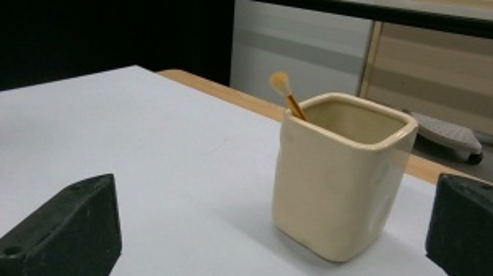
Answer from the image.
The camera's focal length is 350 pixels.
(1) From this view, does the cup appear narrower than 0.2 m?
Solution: yes
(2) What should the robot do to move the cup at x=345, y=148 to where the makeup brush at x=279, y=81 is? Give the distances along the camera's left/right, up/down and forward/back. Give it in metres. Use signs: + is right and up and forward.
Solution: -0.040, 0.046, 0.016
